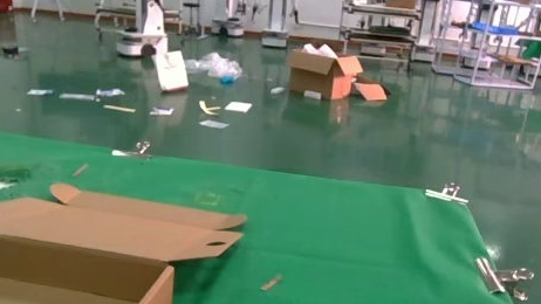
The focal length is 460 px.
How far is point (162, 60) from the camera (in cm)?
414.2
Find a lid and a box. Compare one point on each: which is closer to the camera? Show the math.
Lid: pixel (35, 219), depth ≈ 57.2 cm
Box: pixel (326, 76), depth ≈ 439.4 cm
Depths: 57.2 < 439.4
Closer: lid
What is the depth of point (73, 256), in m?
0.487
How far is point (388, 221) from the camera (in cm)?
71.0
